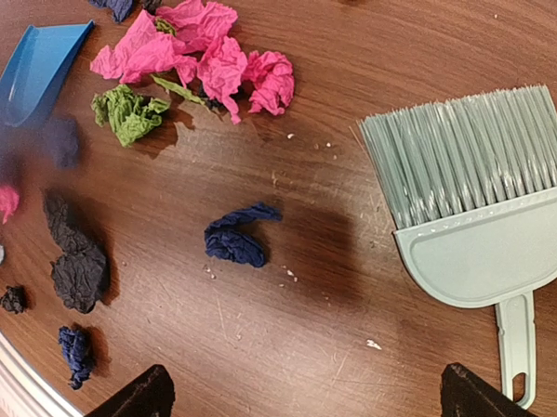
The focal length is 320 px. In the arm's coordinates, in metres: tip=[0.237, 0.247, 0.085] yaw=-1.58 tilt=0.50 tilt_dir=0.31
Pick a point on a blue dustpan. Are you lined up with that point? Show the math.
Blue dustpan: pixel (52, 59)
Going straight down, the gripper lands at: (330, 328)
Error right in the image ≈ -0.248 m
Error up in the image ≈ 0.220 m
Image right, in the arm's axes = (cos(yaw), sin(yaw)) = (cos(-1.58), sin(-1.58)) = (-0.009, -1.000)
Image up, in the arm's axes = (-sin(yaw), cos(yaw)) = (1.000, -0.009)
Move = error right × image right + error up × image up = -0.248 × (-0.009, -1.000) + 0.220 × (1.000, -0.009) = (0.222, 0.246) m
New position = tip + move = (0.237, 0.247) + (0.222, 0.246) = (0.459, 0.493) m
Length of the move = √(0.222² + 0.246²) = 0.331 m
Lined up (within 0.02 m)? 0.331 ≥ 0.02, so no
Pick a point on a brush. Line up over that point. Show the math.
Brush: pixel (482, 192)
Going straight down, the gripper lands at: (330, 328)
Error right in the image ≈ 0.085 m
Error up in the image ≈ 0.071 m
Image right, in the arm's axes = (cos(yaw), sin(yaw)) = (cos(-1.58), sin(-1.58)) = (-0.009, -1.000)
Image up, in the arm's axes = (-sin(yaw), cos(yaw)) = (1.000, -0.009)
Move = error right × image right + error up × image up = 0.085 × (-0.009, -1.000) + 0.071 × (1.000, -0.009) = (0.070, -0.086) m
New position = tip + move = (0.237, 0.247) + (0.070, -0.086) = (0.307, 0.161) m
Length of the move = √(0.070² + (-0.086)²) = 0.111 m
Lined up before the move (within 0.02 m)? 0.111 ≥ 0.02, so no
